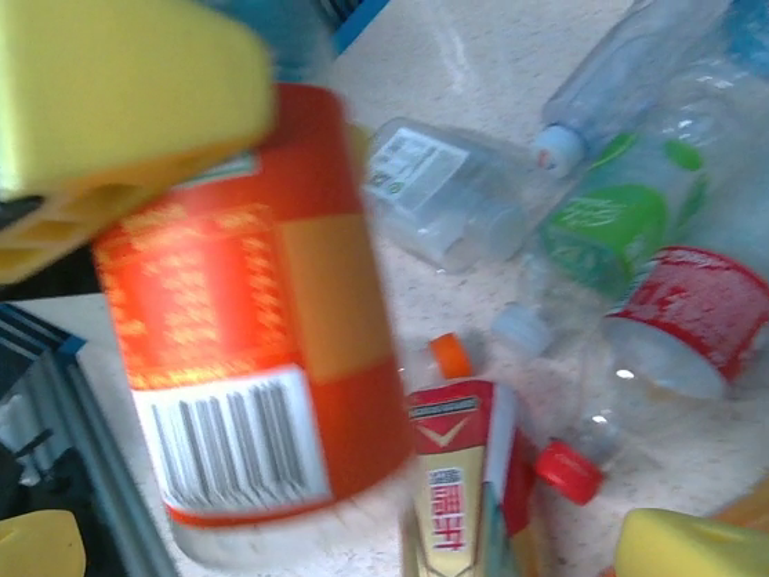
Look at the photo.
Does moving the red-and-gold labelled bottle at (475, 554) a short way to the right in the image take it farther from the orange-labelled plastic bottle at (256, 318)?

yes

Suppose the red-and-gold labelled bottle at (475, 554) was accidentally set down in the orange-labelled plastic bottle at (256, 318)'s spot. To return it, should it go left or right in this view?

right

A horizontal line sweeps down the photo from the top edge. Which of the orange-labelled plastic bottle at (256, 318) or the red-and-gold labelled bottle at (475, 554) does it touch first?

the orange-labelled plastic bottle

If the orange-labelled plastic bottle at (256, 318) were put where the red-and-gold labelled bottle at (475, 554) is and the red-and-gold labelled bottle at (475, 554) where the orange-labelled plastic bottle at (256, 318) is, would the red-and-gold labelled bottle at (475, 554) be moving away from the camera?

no

